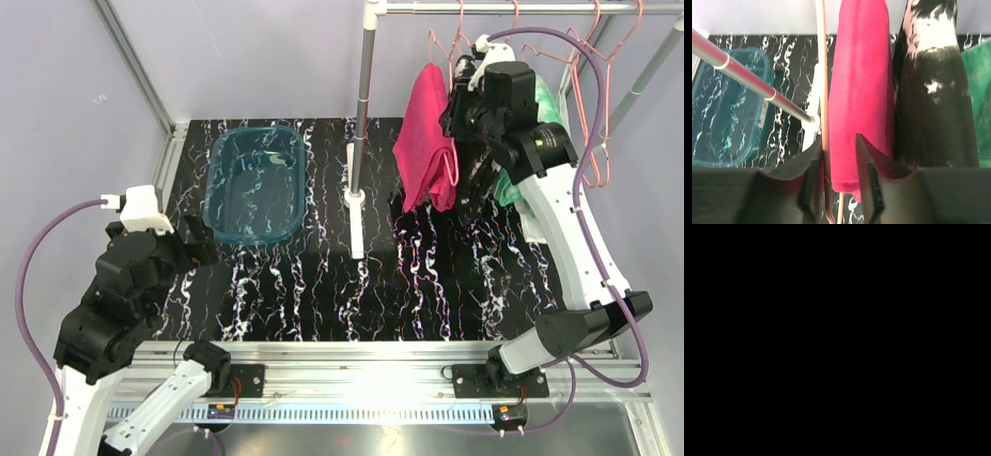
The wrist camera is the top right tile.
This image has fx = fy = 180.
spatial distance the pink trousers at pixel (862, 84) to the spot at (707, 134): 25.7 in
which nearer the pink trousers at pixel (862, 84) or the spot at (738, 94): The pink trousers at pixel (862, 84)
the black white-speckled trousers at pixel (935, 93) camera distance: 6.6 in
measured depth of the spot at (800, 127): 22.0 in
the black white-speckled trousers at pixel (935, 93) ↔ the spot at (714, 56) distance: 9.0 in
sensor-to-spot at (707, 134) distance: 24.3 in
the spot at (702, 98) or the spot at (714, 56) in front: The spot at (714, 56)
